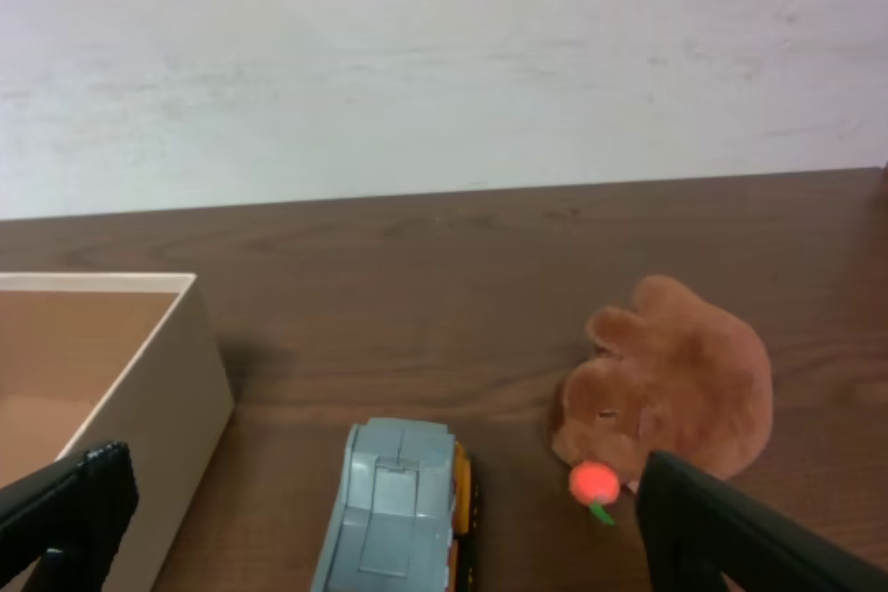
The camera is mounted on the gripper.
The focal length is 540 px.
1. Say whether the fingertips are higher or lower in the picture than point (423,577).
The fingertips are higher in the picture.
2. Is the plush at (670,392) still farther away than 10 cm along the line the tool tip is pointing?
Yes
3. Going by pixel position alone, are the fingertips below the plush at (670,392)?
Yes.
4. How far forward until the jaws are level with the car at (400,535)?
I'd say 7.1 cm.
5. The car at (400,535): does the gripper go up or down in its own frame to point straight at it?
Move the gripper down.
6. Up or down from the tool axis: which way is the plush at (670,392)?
Move down.
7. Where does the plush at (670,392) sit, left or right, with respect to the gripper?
That's right.
